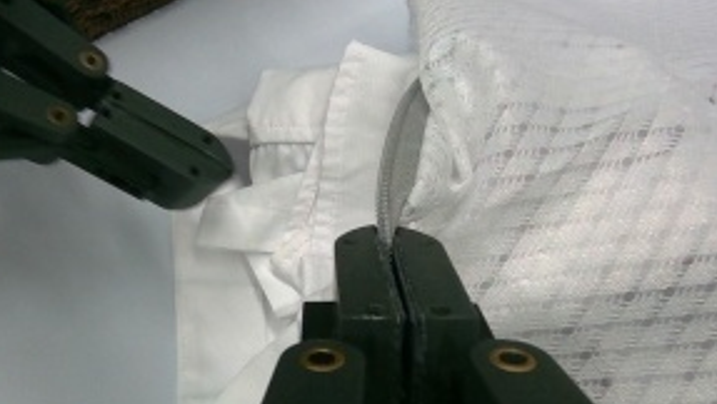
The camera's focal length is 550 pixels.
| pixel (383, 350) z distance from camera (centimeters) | 8 |
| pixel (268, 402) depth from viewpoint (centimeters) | 6 |
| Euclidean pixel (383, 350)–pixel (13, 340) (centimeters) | 17 |
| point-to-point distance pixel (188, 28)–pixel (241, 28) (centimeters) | 3 |
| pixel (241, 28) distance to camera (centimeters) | 27 |
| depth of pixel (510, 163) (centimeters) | 15 |
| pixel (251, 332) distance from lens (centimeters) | 19 |
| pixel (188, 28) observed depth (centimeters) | 27 |
